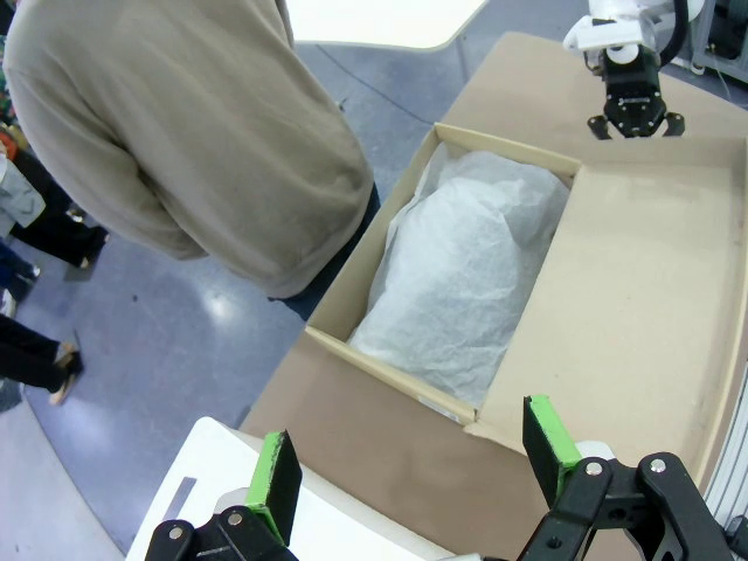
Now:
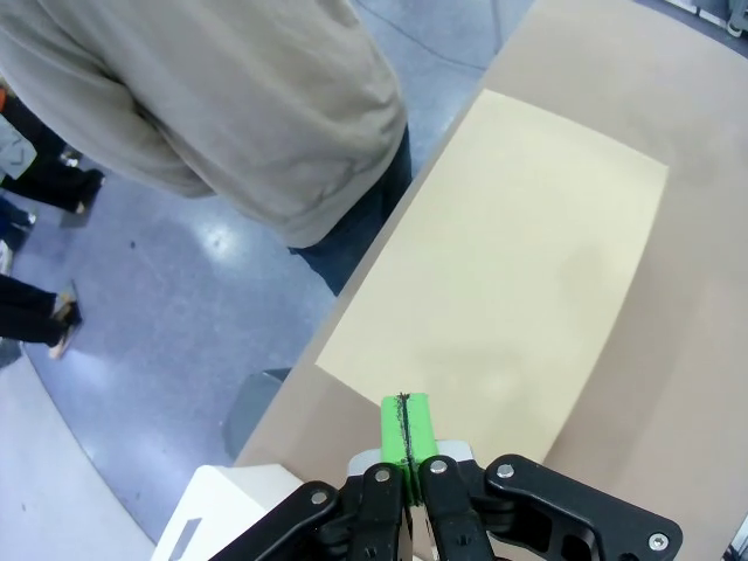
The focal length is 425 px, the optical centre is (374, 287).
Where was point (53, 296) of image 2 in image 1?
[56, 344]
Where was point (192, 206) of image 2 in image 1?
[190, 264]
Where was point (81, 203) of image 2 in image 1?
[85, 259]
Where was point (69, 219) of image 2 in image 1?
[73, 273]
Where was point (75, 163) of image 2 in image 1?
[80, 219]
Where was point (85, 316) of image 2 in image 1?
[87, 365]
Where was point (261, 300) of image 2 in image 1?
[257, 349]
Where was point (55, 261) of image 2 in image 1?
[58, 312]
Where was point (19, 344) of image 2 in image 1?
[20, 389]
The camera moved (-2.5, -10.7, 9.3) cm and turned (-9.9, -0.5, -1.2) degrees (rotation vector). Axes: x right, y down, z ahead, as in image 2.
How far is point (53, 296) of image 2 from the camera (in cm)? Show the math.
Match in image 1: (56, 344)
Lens distortion: too large to triangulate
Depth by eye ≈ 194.1 cm
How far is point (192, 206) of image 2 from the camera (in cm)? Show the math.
Match in image 1: (190, 264)
Lens distortion: too large to triangulate
Depth by eye ≈ 190.9 cm
